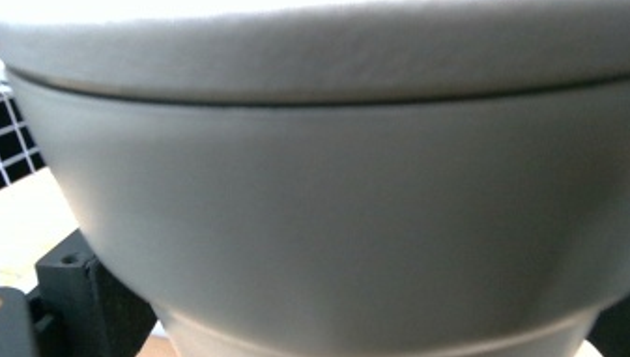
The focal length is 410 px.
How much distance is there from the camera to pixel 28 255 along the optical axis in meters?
0.422

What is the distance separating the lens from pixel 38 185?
56.9 cm

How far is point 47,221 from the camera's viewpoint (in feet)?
1.575

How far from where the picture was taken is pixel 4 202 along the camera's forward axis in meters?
0.531

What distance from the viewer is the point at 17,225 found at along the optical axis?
0.477 metres
